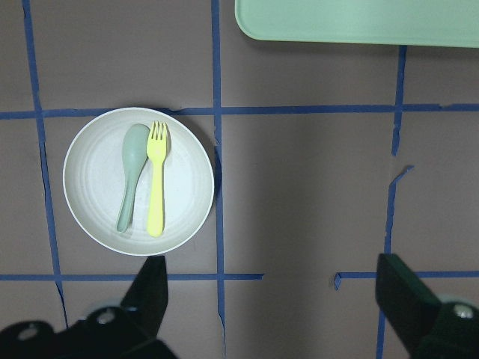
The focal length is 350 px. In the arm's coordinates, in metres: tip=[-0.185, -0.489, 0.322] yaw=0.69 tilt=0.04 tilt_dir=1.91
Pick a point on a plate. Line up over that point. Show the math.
Plate: pixel (89, 188)
Going straight down, the gripper lands at: (256, 166)
Gap right in the image ≈ -0.233 m
Gap up in the image ≈ -0.026 m
Image right, in the arm's axes = (cos(yaw), sin(yaw)) = (cos(0.69), sin(0.69)) = (0.771, 0.637)
Image up, in the arm's axes = (-sin(yaw), cos(yaw)) = (-0.637, 0.771)
Move = gap right × image right + gap up × image up = -0.233 × (0.771, 0.637) + (-0.026) × (-0.637, 0.771) = (-0.163, -0.168) m
Target = tip + move = (-0.185, -0.489) + (-0.163, -0.168) = (-0.348, -0.657) m
Distance to move = √((-0.163)² + (-0.168)²) = 0.234 m
Lined up before the move (within 0.02 m)? 0.234 ≥ 0.02, so no
